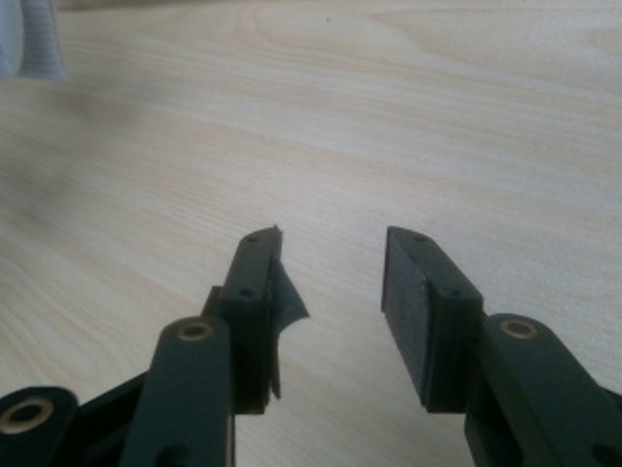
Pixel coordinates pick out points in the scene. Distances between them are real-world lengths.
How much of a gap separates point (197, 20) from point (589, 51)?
196 millimetres

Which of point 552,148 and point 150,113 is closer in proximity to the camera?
point 552,148

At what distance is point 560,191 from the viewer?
5.37 inches

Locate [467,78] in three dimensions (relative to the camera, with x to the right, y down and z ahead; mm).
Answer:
(59, -59, 162)

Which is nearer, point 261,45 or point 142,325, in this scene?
point 142,325

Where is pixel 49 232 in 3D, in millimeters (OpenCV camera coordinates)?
(-143, -1, 225)

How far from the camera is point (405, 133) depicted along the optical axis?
0.165 meters

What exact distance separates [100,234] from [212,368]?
0.178 m

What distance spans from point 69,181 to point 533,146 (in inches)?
9.08

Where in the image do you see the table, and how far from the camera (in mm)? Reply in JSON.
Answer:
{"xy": [516, 125], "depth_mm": 149}

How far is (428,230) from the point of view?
148 mm

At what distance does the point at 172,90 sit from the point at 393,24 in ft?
0.396

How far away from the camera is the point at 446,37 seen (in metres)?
0.173

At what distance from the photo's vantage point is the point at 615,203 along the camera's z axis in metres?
0.129

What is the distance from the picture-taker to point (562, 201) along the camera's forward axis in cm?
13.5

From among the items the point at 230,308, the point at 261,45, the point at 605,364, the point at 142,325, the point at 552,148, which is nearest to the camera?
the point at 230,308

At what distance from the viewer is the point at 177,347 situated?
0.208 ft

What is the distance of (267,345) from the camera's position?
0.075 meters
